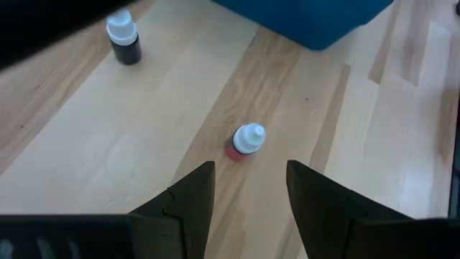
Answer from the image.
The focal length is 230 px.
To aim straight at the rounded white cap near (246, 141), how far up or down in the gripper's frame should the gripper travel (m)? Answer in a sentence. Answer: That's 0.001 meters up, gripper frame.
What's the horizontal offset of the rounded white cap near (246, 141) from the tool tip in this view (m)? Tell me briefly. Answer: Close to 0.001 meters to the left.
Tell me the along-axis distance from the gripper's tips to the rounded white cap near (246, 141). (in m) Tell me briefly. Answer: Roughly 0.036 meters ahead of the tips.
